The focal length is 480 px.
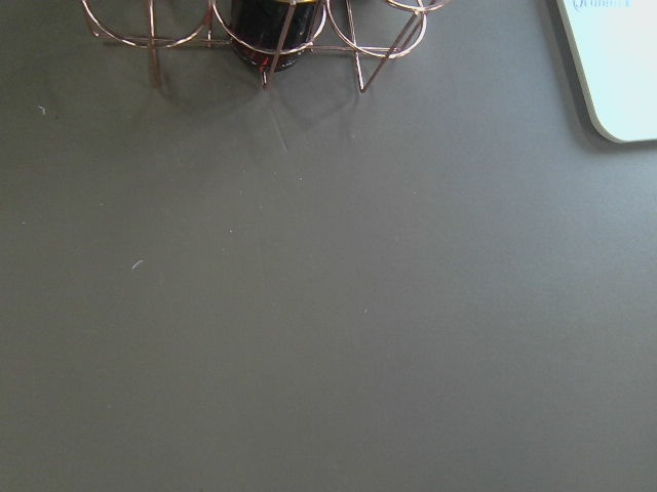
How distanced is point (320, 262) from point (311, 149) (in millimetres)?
100

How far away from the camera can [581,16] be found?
52.7 cm

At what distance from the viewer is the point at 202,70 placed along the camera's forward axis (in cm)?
39.8

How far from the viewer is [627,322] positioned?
1.533ft

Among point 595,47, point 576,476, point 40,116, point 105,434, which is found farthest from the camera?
point 595,47

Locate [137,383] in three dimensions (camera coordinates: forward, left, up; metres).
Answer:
(0.337, 0.136, -0.096)

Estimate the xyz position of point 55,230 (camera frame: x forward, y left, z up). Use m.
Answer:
(0.342, 0.196, 0.013)

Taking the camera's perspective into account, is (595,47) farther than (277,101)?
Yes

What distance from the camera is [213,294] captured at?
0.364m

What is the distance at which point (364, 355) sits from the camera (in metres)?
0.388

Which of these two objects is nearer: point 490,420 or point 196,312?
point 196,312

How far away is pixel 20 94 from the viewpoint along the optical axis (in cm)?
35.3

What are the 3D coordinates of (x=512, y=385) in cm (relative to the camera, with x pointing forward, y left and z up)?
(41.9, -16.1, -12.1)

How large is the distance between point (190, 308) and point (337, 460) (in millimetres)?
161

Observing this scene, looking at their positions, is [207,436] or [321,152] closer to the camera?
[207,436]

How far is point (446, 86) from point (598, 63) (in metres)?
0.194

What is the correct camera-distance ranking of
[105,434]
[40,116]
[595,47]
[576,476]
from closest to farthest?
[105,434]
[40,116]
[576,476]
[595,47]

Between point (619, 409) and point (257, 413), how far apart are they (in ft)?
1.109

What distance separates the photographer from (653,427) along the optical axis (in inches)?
17.77

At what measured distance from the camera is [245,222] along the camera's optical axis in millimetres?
382

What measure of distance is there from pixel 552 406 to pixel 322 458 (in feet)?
0.705

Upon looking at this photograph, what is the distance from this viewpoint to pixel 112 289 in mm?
345

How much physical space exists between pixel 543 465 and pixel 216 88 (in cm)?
42.6
